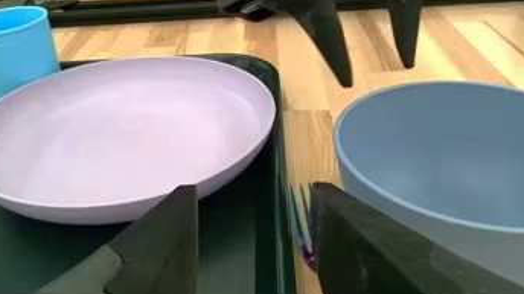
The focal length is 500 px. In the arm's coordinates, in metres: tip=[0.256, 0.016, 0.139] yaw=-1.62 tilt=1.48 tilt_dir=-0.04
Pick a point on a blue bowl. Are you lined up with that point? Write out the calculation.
Blue bowl: pixel (482, 162)
Spot straight below the gripper: below the image
Error right in the image ≈ 0.156 m
Error up in the image ≈ 0.187 m
Image right, in the arm's axes = (cos(yaw), sin(yaw)) = (cos(-1.62), sin(-1.62)) = (-0.049, -0.999)
Image up, in the arm's axes = (-sin(yaw), cos(yaw)) = (0.999, -0.049)
Move = error right × image right + error up × image up = 0.156 × (-0.049, -0.999) + 0.187 × (0.999, -0.049) = (0.179, -0.165) m
New position = tip + move = (0.256, 0.016) + (0.179, -0.165) = (0.435, -0.149) m
Length of the move = √(0.179² + (-0.165)²) = 0.243 m
Lined up (within 0.02 m)? 0.243 ≥ 0.02, so no
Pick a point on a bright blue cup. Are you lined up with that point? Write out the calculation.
Bright blue cup: pixel (5, 38)
Spot straight below the gripper: below the image
Error right in the image ≈ -0.210 m
Error up in the image ≈ 0.357 m
Image right, in the arm's axes = (cos(yaw), sin(yaw)) = (cos(-1.62), sin(-1.62)) = (-0.049, -0.999)
Image up, in the arm's axes = (-sin(yaw), cos(yaw)) = (0.999, -0.049)
Move = error right × image right + error up × image up = -0.210 × (-0.049, -0.999) + 0.357 × (0.999, -0.049) = (0.367, 0.192) m
New position = tip + move = (0.256, 0.016) + (0.367, 0.192) = (0.623, 0.208) m
Length of the move = √(0.367² + 0.192²) = 0.414 m
Lined up (within 0.02 m)? 0.414 ≥ 0.02, so no
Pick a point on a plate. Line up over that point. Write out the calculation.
Plate: pixel (127, 128)
Spot straight below the gripper: below the image
Error right in the image ≈ -0.100 m
Error up in the image ≈ 0.312 m
Image right, in the arm's axes = (cos(yaw), sin(yaw)) = (cos(-1.62), sin(-1.62)) = (-0.049, -0.999)
Image up, in the arm's axes = (-sin(yaw), cos(yaw)) = (0.999, -0.049)
Move = error right × image right + error up × image up = -0.100 × (-0.049, -0.999) + 0.312 × (0.999, -0.049) = (0.317, 0.085) m
New position = tip + move = (0.256, 0.016) + (0.317, 0.085) = (0.573, 0.101) m
Length of the move = √(0.317² + 0.085²) = 0.328 m
Lined up before the move (within 0.02 m)? 0.328 ≥ 0.02, so no
